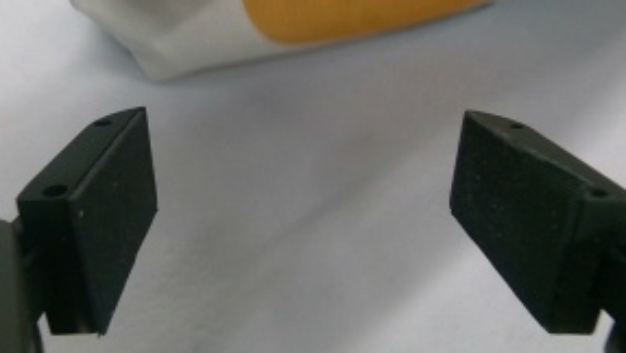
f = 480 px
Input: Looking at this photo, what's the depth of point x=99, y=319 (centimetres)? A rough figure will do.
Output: About 8 cm
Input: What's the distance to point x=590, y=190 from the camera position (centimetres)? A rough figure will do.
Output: About 8 cm
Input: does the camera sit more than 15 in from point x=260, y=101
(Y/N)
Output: N
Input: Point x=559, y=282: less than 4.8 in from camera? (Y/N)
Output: Y
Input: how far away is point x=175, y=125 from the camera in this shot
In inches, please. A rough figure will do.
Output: About 7 in
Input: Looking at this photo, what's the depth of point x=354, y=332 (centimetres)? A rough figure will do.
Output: About 15 cm
